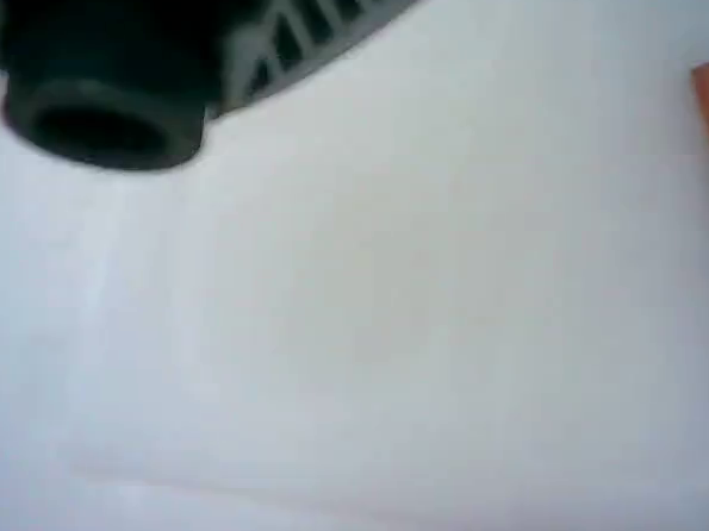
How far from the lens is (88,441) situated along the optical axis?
0.759 ft

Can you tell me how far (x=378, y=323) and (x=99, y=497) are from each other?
0.451 feet

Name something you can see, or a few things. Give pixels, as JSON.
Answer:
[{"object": "short black tube sleeve", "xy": [104, 102]}]

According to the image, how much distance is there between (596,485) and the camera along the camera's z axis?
0.740 feet

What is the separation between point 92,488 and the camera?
0.745ft

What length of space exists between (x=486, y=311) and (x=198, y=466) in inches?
5.58

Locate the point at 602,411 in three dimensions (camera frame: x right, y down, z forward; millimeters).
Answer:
(108, 64, 232)

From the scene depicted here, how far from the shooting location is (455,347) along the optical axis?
0.782 feet

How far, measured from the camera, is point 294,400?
0.769 ft

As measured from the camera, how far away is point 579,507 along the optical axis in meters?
0.223

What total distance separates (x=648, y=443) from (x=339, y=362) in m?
0.138

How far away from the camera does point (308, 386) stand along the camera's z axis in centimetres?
23.5

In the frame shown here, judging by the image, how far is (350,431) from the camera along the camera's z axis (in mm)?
231

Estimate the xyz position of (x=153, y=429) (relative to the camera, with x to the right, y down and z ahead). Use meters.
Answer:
(-0.086, 0.070, 0.232)

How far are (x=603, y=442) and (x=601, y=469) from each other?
11 millimetres
